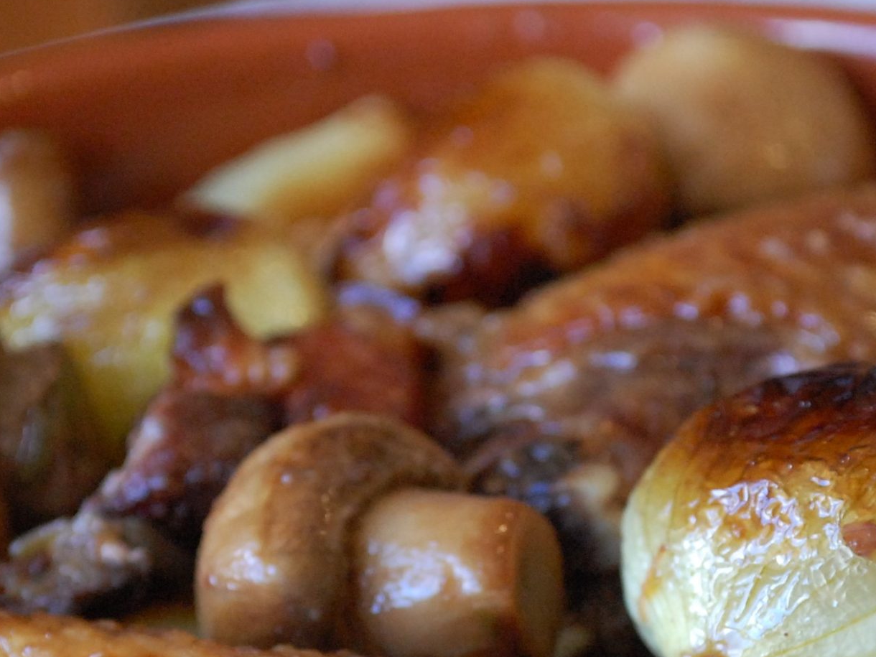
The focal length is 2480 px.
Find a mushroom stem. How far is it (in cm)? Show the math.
Position in the image: (457, 579)
Endpoints: (355, 554), (564, 604)
Span in the image = sqrt((564 - 355)^2 + (604 - 554)^2) = 215 px
Real span ≈ 2.2 cm
Depth = focal length * real span / span in the image = 2480 * 2.2 / 215 = 25.4 cm
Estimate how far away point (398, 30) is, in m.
0.359
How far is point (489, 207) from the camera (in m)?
0.306
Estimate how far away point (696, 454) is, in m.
0.242
